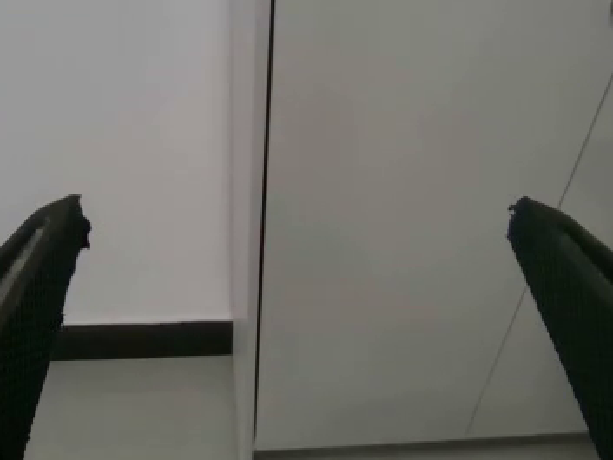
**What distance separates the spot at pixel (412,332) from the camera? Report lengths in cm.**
About 45.6 cm from the camera.

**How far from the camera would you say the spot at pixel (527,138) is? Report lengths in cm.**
I'd say 36.8 cm.

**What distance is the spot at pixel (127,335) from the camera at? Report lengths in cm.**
I'd estimate 66.5 cm.

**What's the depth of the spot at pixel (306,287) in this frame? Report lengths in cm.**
It's roughly 40.5 cm from the lens.

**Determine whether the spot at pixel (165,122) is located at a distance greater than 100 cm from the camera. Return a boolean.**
False

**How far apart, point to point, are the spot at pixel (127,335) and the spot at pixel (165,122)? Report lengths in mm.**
Roughly 274 mm.

